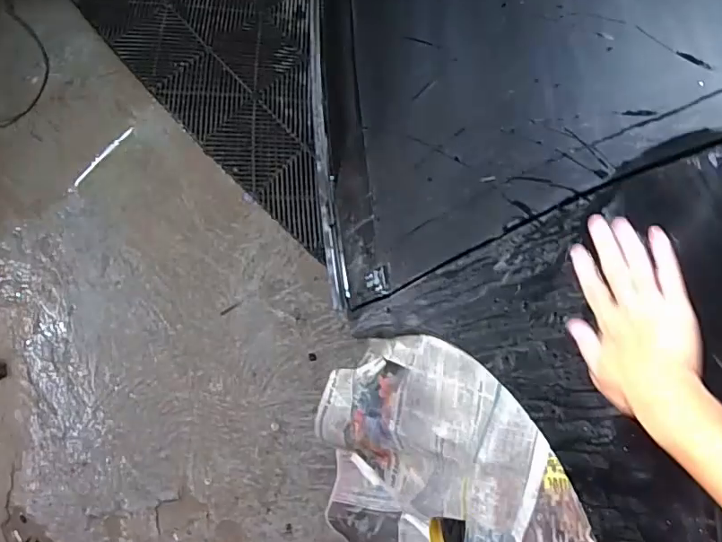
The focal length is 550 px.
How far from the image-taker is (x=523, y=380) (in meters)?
0.566

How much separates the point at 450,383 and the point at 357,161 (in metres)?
0.425

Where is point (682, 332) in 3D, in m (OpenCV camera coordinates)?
(0.248, 0.045, 0.373)

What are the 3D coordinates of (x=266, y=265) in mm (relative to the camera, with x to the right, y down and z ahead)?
(-227, -18, 1296)

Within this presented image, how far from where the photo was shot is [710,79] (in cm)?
37.8

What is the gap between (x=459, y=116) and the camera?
0.656 m

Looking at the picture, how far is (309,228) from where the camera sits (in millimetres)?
1366

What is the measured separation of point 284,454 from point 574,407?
851mm

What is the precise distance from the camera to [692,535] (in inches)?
15.07

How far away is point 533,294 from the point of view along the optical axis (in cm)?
55.5

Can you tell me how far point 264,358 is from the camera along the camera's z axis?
4.093 feet

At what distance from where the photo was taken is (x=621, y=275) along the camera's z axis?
431mm

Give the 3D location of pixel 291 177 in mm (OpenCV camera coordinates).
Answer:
(-186, -231, 1380)

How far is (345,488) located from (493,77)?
0.761 m

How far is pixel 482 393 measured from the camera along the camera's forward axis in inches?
27.22

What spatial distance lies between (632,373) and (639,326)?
0.132ft
